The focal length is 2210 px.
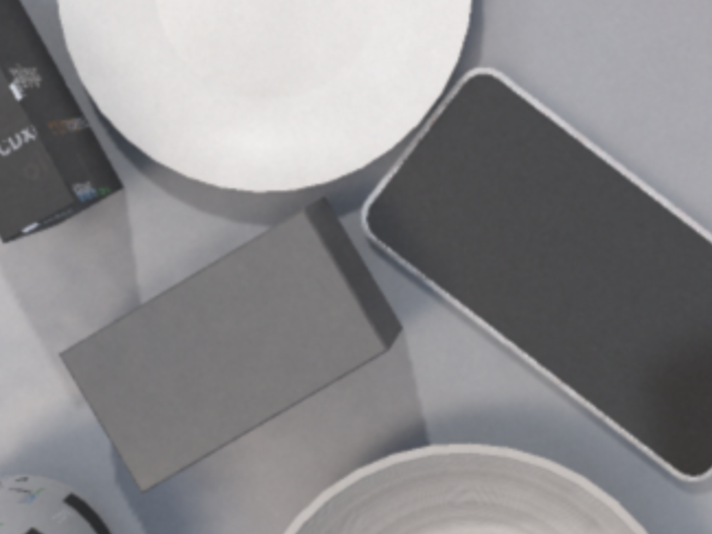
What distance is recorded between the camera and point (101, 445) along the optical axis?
31.77 inches

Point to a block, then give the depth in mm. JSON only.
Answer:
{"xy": [233, 344], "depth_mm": 736}

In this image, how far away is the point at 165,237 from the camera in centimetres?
79.7

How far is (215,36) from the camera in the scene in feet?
2.572

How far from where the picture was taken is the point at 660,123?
0.775 m

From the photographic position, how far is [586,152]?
2.529ft

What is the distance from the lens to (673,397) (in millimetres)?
776

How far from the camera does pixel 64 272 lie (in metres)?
0.802

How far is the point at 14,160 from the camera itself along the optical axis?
28.45 inches
